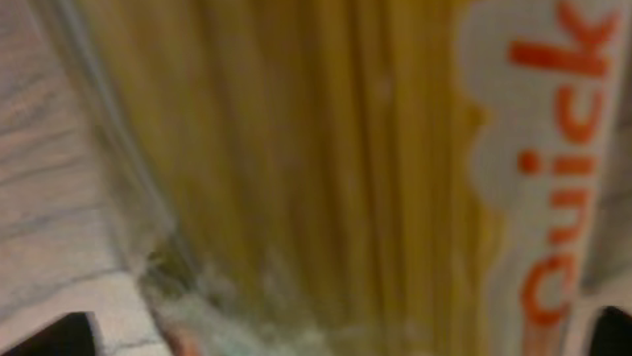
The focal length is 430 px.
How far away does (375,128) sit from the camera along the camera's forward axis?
8.3 centimetres

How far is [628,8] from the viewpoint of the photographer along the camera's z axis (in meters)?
0.07

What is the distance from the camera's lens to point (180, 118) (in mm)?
88

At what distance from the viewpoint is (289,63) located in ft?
0.26

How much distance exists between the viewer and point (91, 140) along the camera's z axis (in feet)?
0.32

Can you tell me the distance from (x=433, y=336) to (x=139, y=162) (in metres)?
0.08

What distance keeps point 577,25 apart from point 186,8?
69 millimetres

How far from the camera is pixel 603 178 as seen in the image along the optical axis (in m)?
0.09

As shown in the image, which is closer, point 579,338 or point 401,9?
point 401,9

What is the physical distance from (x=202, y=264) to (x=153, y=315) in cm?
2.9

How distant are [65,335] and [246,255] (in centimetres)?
3.9

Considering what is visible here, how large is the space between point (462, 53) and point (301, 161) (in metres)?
0.04

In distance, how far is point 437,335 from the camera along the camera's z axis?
0.10m

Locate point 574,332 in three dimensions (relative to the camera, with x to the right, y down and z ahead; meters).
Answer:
(0.067, 0.040, 0.104)

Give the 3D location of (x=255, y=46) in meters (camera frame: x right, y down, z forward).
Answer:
(-0.011, -0.024, 0.079)

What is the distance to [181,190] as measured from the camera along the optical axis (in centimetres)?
9.5

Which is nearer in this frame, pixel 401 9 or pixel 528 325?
pixel 401 9

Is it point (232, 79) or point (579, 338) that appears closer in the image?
point (232, 79)

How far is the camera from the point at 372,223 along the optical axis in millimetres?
93

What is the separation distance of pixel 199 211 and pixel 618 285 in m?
0.10

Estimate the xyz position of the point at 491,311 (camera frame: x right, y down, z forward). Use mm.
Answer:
(43, 33, 100)
